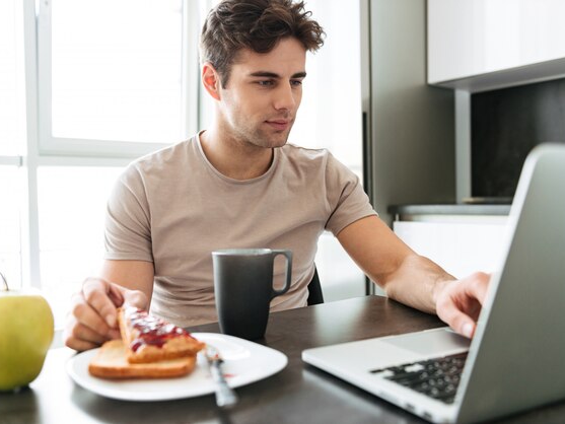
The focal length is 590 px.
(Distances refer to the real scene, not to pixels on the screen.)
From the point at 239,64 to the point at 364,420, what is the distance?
120 cm

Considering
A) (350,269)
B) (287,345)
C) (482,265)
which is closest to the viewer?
(287,345)

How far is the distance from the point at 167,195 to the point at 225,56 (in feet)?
1.45

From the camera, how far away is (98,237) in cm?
299

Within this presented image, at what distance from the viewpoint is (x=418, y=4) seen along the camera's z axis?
2787 millimetres

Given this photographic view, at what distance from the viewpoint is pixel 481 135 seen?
9.44 feet

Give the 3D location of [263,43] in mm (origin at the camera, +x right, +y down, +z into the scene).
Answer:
(-49, -432, 1498)

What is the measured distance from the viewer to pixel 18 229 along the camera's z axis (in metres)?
2.68

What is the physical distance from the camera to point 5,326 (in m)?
0.61

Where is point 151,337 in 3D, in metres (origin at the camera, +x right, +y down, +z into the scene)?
(-0.14, 0.14, 0.63)

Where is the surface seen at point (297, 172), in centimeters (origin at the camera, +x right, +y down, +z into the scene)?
(4, -10, 153)

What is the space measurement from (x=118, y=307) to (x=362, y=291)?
6.45ft

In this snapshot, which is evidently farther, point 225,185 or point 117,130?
point 117,130

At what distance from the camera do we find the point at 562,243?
1.54ft

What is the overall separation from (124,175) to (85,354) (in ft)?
2.55

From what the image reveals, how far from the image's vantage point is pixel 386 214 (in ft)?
8.85

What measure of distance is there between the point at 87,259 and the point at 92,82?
0.89 meters

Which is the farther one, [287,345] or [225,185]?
[225,185]

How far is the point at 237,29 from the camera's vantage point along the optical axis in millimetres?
1518

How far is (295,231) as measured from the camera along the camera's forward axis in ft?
4.82

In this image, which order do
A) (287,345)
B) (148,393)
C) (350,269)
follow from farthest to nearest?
1. (350,269)
2. (287,345)
3. (148,393)

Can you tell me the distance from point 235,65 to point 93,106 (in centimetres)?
160
